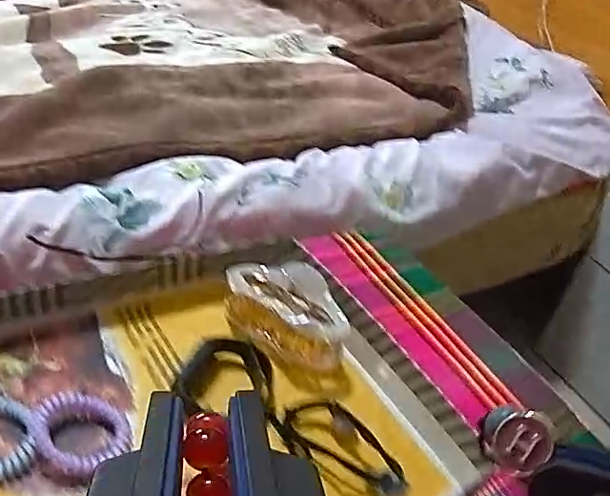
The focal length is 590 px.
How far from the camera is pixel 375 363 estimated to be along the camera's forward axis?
380 mm

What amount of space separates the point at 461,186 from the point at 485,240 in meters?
0.132

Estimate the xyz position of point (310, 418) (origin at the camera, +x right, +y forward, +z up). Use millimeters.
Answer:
(5, 342, -101)

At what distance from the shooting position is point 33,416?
28.4cm

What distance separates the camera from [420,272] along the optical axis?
1.650 feet

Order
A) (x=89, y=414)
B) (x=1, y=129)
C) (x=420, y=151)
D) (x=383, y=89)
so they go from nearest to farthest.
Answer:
(x=89, y=414), (x=1, y=129), (x=420, y=151), (x=383, y=89)

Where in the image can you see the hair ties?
(35, 433)

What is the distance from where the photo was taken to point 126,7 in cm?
125.1

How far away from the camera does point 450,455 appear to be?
33.0 centimetres

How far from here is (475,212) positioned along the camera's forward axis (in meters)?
0.877

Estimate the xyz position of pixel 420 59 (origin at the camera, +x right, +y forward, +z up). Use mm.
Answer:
(251, 1173, 390)

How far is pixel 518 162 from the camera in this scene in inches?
36.89

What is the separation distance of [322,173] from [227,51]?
489 mm

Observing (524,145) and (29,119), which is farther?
(524,145)

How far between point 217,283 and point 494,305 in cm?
96.7

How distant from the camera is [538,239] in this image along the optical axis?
1.017 meters

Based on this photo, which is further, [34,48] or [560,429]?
[34,48]

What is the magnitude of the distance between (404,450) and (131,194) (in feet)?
1.333
